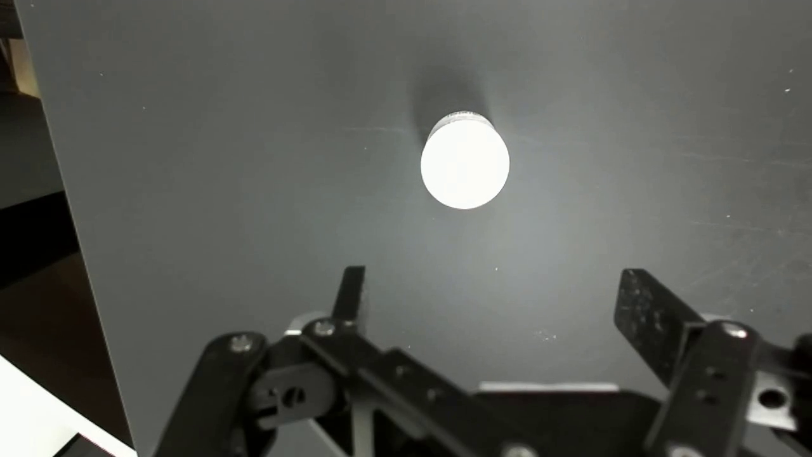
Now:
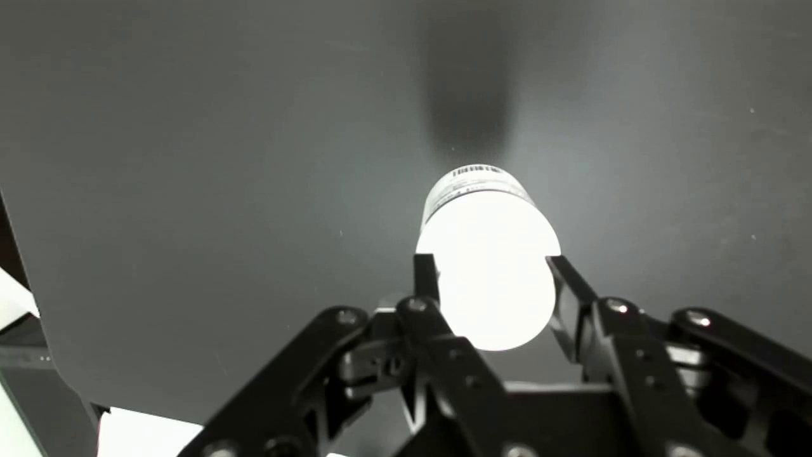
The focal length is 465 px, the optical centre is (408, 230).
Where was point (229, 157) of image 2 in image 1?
[313, 297]
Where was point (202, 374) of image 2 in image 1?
out of view
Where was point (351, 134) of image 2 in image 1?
[415, 269]
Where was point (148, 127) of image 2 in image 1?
[243, 282]
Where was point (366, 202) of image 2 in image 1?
[432, 320]
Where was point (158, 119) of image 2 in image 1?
[252, 275]
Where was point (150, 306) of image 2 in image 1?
hidden
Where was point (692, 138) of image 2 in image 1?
[691, 242]
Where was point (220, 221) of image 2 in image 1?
hidden
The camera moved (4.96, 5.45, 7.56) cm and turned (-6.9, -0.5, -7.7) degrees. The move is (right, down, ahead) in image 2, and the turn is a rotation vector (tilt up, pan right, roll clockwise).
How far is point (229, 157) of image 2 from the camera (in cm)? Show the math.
Match in image 1: (313, 297)
Lens distortion: small
With the camera's turn undone = (313, 297) rotated by (6.9, 0.5, 7.7) degrees = (314, 228)
Disparity in x = 314 - 229 = 85 px
Pixels from centre = 314 - 408 = -94 px
Depth = (focal length * move right - pixels from centre * move ahead) / disparity = (465 * 4.96 - (-94) * 7.56) / 85 = (2306.4 - (-710.64)) / 85 = 3017.04 / 85 = 35.5 cm
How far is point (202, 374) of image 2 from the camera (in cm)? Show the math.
Match in image 1: out of view, so can't triangulate
Depth by eye ≈ 46.6 cm
